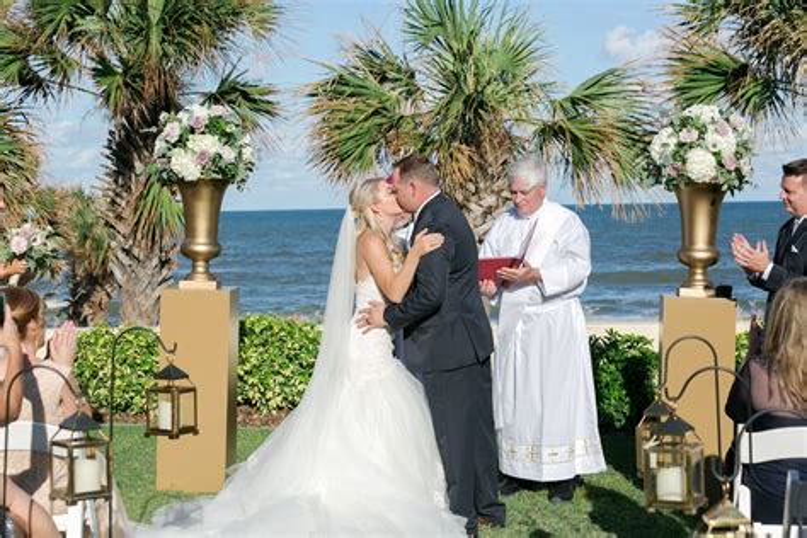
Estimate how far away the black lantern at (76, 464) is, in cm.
440.6
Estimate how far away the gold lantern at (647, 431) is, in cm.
464.5
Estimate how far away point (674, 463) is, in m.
4.00
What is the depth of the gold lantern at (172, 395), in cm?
547.3
